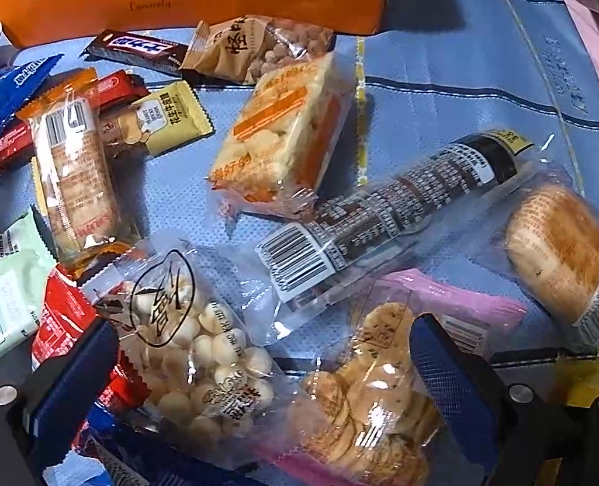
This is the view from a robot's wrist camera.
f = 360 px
The depth of pixel x=224, y=54 is 0.19 m.
Seen from the camera, pixel x=49, y=326 lies at a depth of 0.11 m.
The estimated depth of pixel x=376, y=92 from the camera is 0.20 m.
Of pixel x=52, y=412 and pixel x=381, y=472, the one in front from the camera's view is pixel x=52, y=412.
The distance between the lens and pixel x=80, y=147 is 0.15 m.
